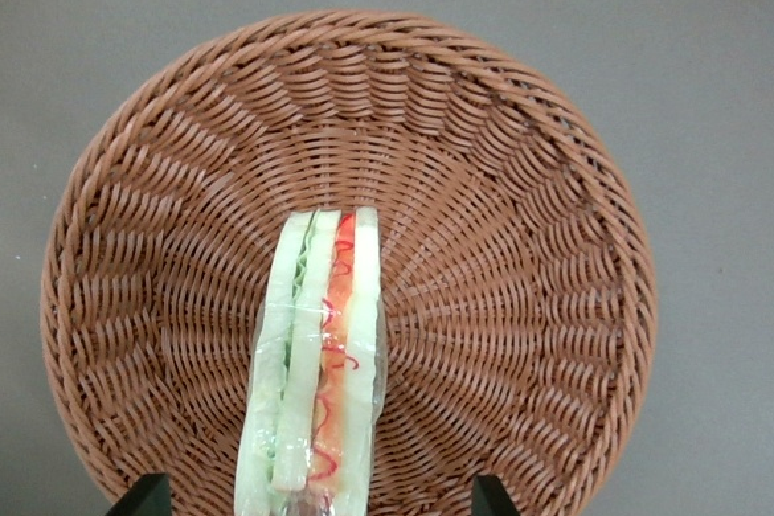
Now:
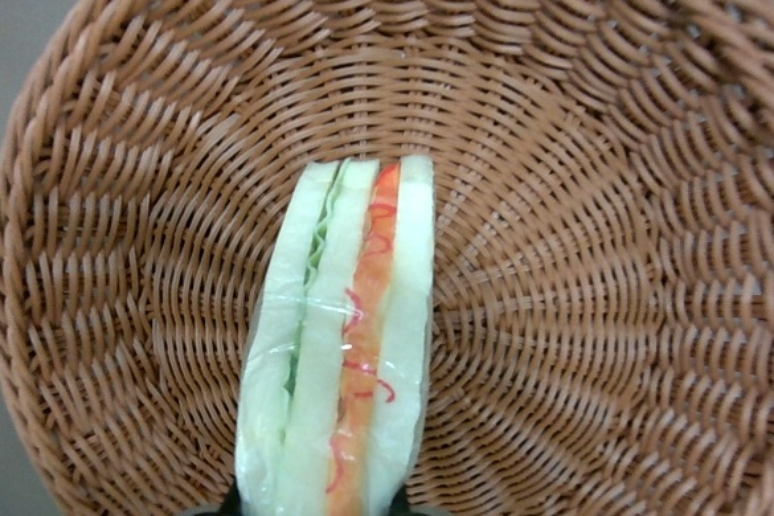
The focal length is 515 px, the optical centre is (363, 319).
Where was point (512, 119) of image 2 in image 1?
[433, 180]
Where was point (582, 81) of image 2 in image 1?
[480, 155]
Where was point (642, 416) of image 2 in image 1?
[534, 394]
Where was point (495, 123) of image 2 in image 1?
[421, 182]
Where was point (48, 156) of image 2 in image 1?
[96, 204]
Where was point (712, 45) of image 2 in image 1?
[552, 141]
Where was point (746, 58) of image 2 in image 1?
[571, 152]
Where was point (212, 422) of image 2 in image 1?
[208, 409]
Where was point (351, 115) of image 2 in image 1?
[318, 175]
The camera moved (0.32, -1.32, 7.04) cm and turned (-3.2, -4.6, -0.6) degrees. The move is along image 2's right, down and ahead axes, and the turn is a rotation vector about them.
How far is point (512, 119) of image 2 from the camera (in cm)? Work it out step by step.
Match in image 1: (433, 180)
Lens distortion: small
Corrected for the turn = (433, 180) rotated by (3.2, 4.6, 0.6) degrees = (479, 147)
Disparity in x = 479 − 512 = -33 px
Pixels from centre = 479 − 363 = 116 px
Depth = (focal length × move right − pixels from centre × move ahead) ÷ disparity = (515 × 0.32 − 116 × 7.04) ÷ (-33) = (164.8 − 816.64) ÷ (-33) = -651.84 ÷ (-33) = 19.8 cm
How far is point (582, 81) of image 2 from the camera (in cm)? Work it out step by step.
Match in image 1: (480, 155)
Lens distortion: small
Corrected for the turn = (480, 155) rotated by (3.2, 4.6, 0.6) degrees = (529, 120)
Disparity in x = 529 − 582 = -53 px
Pixels from centre = 529 − 363 = 166 px
Depth = (focal length × move right − pixels from centre × move ahead) ÷ disparity = (515 × 0.32 − 166 × 7.04) ÷ (-53) = (164.8 − 1168.64) ÷ (-53) = -1003.84 ÷ (-53) = 18.9 cm
